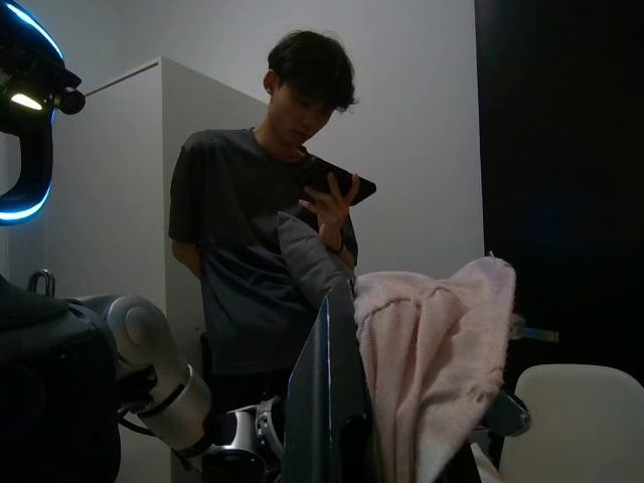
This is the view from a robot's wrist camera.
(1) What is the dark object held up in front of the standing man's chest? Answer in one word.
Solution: Phone
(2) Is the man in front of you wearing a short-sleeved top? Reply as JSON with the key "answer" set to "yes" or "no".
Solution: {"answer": "yes"}
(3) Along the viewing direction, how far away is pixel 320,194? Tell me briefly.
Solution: Somewhere near 82.2 centimetres.
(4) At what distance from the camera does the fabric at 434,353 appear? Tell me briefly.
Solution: 7.7 centimetres from the camera.
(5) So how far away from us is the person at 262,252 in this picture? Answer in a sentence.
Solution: That's 91.9 centimetres.
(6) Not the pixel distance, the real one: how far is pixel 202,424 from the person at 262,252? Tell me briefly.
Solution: Estimated: 55.4 centimetres.
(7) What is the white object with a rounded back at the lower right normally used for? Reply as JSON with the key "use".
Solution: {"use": "sitting on"}
